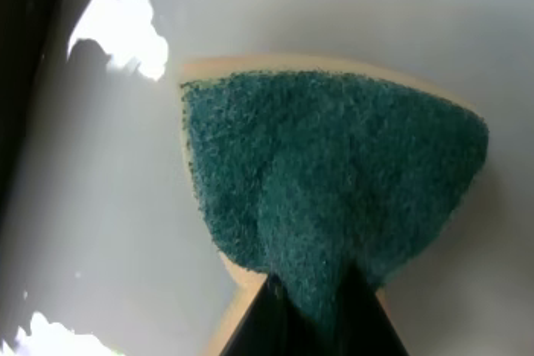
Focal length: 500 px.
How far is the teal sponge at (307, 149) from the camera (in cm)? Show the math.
Physical span ≈ 5.2 cm
Endpoints: (221, 78), (425, 247)
Span in pixels = √((425 - 221)² + (247 - 78)²) = 265 px
Distance from the camera = focal length × physical span / span in pixels = 500 × 5.2 / 265 = 9.8 cm
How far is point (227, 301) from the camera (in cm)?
13.0
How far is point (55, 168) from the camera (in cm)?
12.4
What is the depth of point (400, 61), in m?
0.127
